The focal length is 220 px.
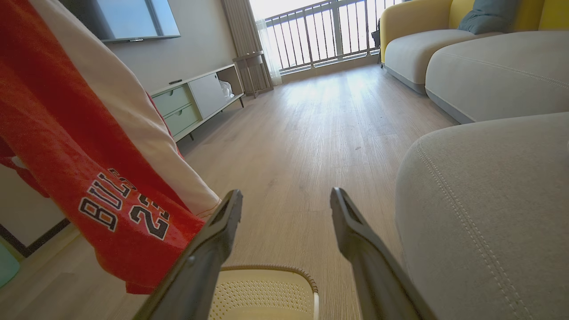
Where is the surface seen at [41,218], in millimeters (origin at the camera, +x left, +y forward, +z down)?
(1286, 1112, 321)

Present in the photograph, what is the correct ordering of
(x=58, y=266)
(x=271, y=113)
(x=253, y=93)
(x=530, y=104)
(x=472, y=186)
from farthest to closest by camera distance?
(x=253, y=93)
(x=271, y=113)
(x=58, y=266)
(x=530, y=104)
(x=472, y=186)

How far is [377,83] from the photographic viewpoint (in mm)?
2137

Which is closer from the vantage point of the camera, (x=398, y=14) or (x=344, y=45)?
(x=398, y=14)

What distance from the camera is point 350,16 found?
3.026 m

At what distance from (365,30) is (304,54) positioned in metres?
0.909

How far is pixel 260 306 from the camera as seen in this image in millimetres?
508

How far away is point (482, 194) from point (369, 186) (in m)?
0.613

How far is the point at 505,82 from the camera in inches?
27.39

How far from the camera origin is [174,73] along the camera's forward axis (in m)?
2.078

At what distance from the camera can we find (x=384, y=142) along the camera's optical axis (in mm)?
1143

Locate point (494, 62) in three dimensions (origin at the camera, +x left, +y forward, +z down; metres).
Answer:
(-0.774, 0.775, -0.356)

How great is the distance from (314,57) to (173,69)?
6.924 ft

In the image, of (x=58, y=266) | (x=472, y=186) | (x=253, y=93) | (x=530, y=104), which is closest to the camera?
(x=472, y=186)

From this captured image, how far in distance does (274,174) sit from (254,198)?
0.639 ft

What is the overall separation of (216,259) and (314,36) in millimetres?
3658

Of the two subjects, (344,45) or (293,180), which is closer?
(293,180)

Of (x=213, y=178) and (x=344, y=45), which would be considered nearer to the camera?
(x=213, y=178)

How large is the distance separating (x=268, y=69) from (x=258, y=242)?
9.330ft

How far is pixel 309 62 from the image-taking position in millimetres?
3397

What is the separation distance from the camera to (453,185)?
0.311 meters

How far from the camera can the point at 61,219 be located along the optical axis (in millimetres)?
1193

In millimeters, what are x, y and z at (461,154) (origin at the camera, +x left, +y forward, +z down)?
(-286, 348, -7)
